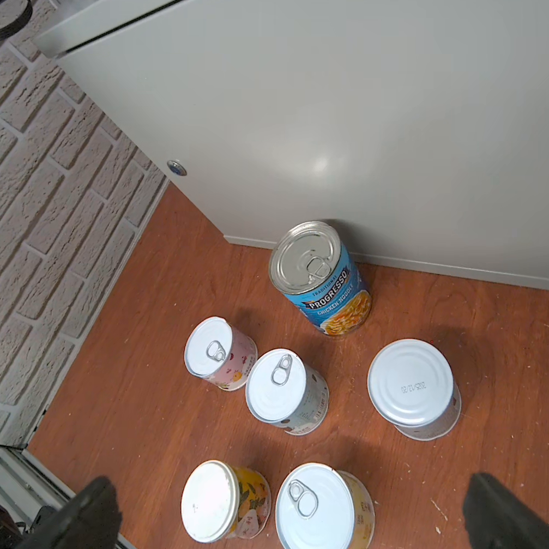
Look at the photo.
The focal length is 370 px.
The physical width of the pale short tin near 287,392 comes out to 94 mm.
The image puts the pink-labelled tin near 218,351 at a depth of 459 mm.
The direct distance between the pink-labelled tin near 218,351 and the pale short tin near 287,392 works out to 115 mm.
